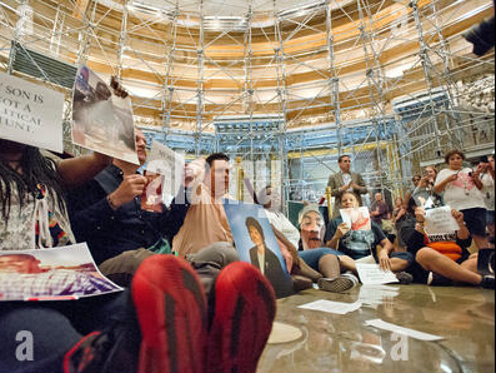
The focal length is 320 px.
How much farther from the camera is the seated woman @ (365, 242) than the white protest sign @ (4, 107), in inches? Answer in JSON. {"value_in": 74.4}
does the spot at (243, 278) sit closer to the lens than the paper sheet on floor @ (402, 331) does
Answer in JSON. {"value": true}
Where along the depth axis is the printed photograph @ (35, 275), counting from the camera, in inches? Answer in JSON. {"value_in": 36.1}
